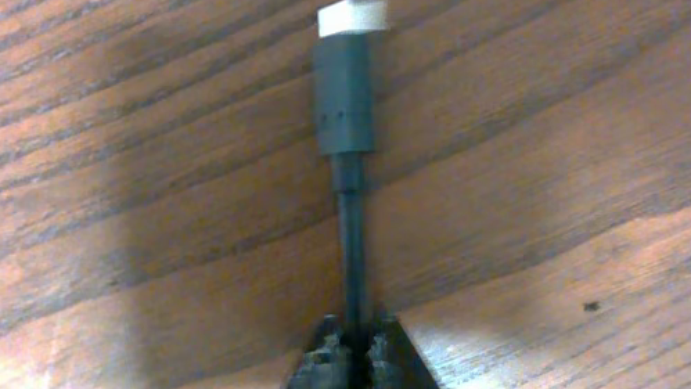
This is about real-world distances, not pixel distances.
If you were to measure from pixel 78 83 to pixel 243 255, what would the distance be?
45 millimetres

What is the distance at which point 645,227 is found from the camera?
9.5 centimetres

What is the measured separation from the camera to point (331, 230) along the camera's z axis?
9.1 cm

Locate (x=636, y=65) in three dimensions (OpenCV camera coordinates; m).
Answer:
(0.059, -0.026, 0.090)

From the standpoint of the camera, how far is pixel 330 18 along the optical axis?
85 mm

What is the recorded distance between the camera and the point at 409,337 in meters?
0.10

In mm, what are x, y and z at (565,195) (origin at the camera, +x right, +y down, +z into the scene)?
(45, 0, 93)

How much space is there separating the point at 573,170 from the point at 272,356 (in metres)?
0.07

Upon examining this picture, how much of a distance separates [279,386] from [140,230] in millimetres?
43

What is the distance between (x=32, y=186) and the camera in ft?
0.28

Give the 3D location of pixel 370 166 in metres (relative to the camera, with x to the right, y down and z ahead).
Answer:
(0.005, -0.006, 0.090)

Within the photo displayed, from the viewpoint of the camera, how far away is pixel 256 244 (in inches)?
3.56

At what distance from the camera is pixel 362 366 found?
0.08 m

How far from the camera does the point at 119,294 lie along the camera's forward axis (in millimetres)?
90

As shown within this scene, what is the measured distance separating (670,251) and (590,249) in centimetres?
1.8

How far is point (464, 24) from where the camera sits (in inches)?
3.44

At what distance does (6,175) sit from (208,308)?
47 mm
